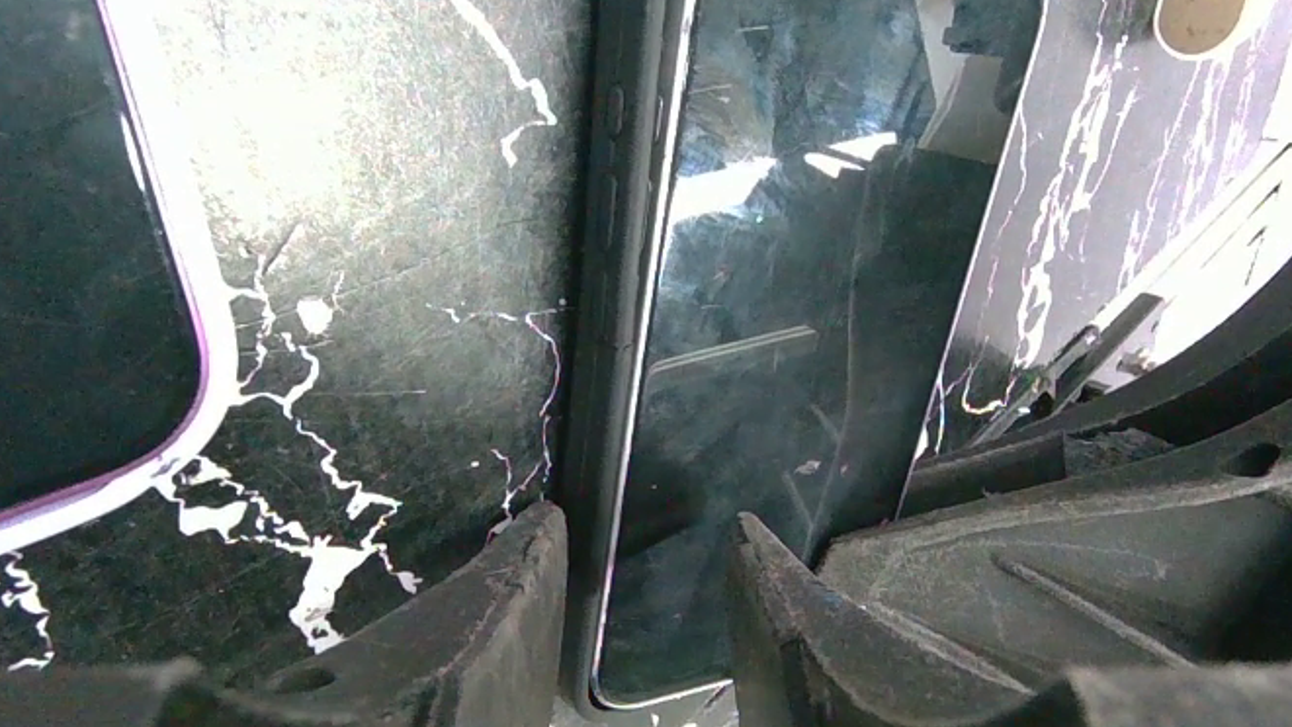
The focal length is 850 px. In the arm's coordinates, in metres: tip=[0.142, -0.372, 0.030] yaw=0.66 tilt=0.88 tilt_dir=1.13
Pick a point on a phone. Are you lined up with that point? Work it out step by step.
Phone: pixel (812, 77)
Going straight down, the gripper lands at: (641, 529)
Gap right in the image ~ 0.031 m
Gap up in the image ~ 0.072 m
Image right, in the arm's axes = (cos(yaw), sin(yaw)) = (cos(0.66), sin(0.66)) = (0.790, 0.613)
Image up, in the arm's axes = (-sin(yaw), cos(yaw)) = (-0.613, 0.790)
Move = gap right * image right + gap up * image up = 0.031 * (0.790, 0.613) + 0.072 * (-0.613, 0.790) = (-0.020, 0.076) m
Goal = tip + move = (0.142, -0.372) + (-0.020, 0.076) = (0.122, -0.296) m
Length of the move = sqrt((-0.020)**2 + 0.076**2) = 0.079 m
Lined up (within 0.02 m)? 0.079 >= 0.02, so no
